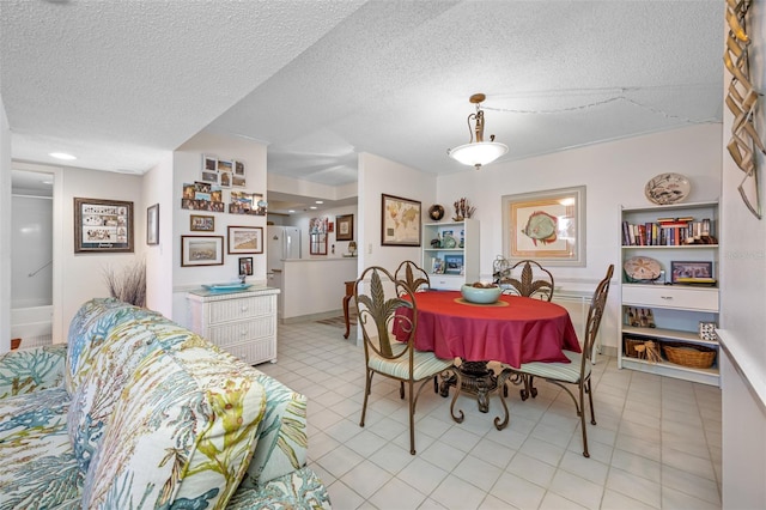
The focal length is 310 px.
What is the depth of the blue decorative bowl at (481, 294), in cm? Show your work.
Edge pixels: (461, 292), (501, 295)
Physical size ≈ 29.8 cm
Apparent size = √((501 − 461)² + (295 − 292)²) = 40 px
Distance from the camera = focal length × physical size / apparent size = 310 × 29.8 / 40 = 230.9 cm
